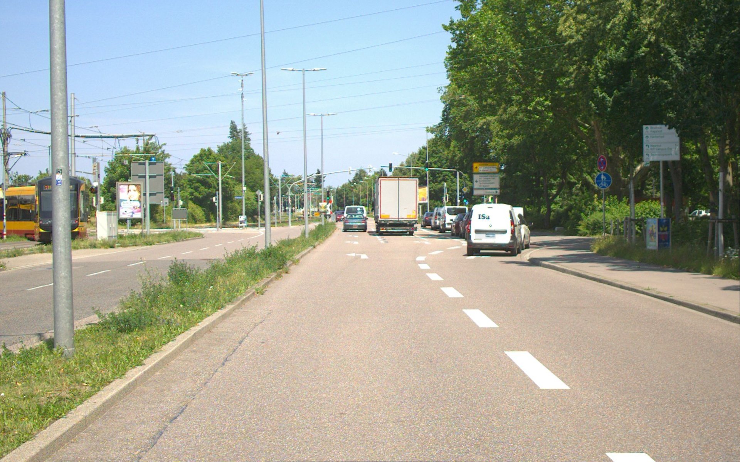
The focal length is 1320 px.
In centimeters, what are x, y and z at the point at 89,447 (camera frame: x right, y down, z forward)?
(-179, 141, 848)

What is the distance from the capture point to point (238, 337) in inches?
629

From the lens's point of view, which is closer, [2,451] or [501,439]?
[2,451]

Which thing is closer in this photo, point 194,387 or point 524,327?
point 194,387

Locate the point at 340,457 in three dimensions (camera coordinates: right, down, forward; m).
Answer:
(-0.17, 1.43, 8.22)

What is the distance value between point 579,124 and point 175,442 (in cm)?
6843

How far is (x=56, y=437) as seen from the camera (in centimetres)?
839

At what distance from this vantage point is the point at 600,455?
27.9 ft

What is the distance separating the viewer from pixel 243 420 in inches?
380

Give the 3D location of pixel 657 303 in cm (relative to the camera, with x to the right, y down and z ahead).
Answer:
(486, 128, 2217)

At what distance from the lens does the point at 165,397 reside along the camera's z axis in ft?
35.4

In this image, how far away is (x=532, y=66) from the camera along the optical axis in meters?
70.9

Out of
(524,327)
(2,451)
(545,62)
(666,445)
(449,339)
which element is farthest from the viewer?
(545,62)

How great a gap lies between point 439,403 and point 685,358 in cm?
442

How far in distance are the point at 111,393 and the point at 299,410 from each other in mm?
1482

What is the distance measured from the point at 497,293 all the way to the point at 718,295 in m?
4.28

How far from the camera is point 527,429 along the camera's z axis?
9.44 meters

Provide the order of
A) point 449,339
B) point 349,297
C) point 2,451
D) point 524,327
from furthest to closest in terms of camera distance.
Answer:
point 349,297, point 524,327, point 449,339, point 2,451

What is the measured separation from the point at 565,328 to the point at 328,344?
3935 millimetres

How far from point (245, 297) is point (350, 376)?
9.35m

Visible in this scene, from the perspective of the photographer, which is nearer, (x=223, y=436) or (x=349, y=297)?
(x=223, y=436)

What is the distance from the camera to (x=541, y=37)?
74.3 metres

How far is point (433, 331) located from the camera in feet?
55.5
